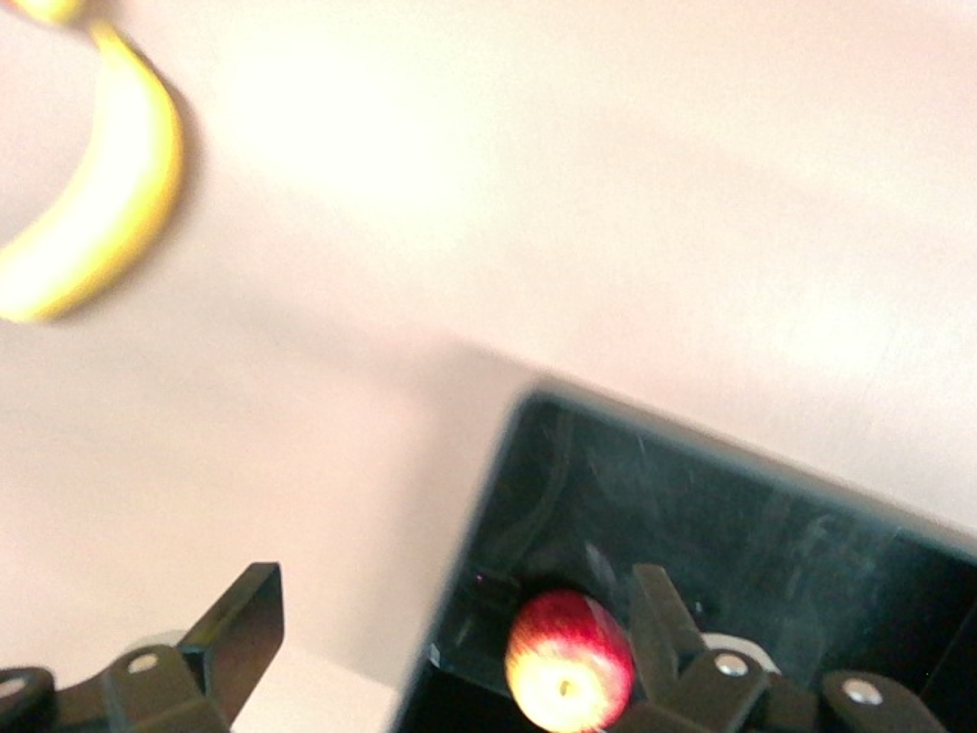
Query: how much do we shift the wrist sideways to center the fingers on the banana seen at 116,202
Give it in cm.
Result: Maybe 21.4 cm left.
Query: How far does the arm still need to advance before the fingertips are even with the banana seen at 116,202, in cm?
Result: Looks like 19.7 cm.
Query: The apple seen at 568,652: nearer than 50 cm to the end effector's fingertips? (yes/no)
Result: Yes
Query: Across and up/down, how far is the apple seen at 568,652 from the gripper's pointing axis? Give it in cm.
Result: Move the gripper 5.2 cm right and 10.8 cm down.
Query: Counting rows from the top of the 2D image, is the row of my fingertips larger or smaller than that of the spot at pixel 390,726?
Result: The row number is smaller for the fingertips.
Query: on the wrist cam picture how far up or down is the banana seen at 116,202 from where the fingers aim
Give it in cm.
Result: It's 14.7 cm up.
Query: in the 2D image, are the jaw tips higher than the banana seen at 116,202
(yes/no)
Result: No.
